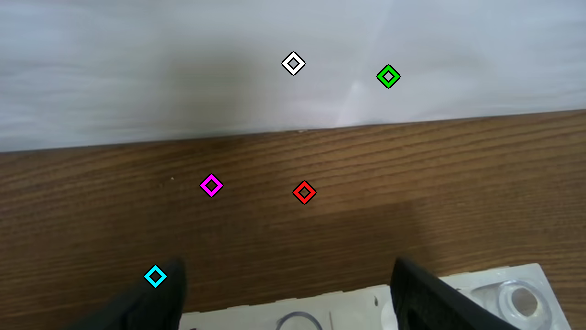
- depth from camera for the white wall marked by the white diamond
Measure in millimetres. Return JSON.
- {"answer_mm": 207}
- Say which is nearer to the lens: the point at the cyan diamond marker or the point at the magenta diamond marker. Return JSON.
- {"answer": "point at the cyan diamond marker"}
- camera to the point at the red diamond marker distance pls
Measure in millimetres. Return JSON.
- {"answer_mm": 249}
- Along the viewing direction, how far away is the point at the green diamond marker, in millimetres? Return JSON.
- {"answer_mm": 231}
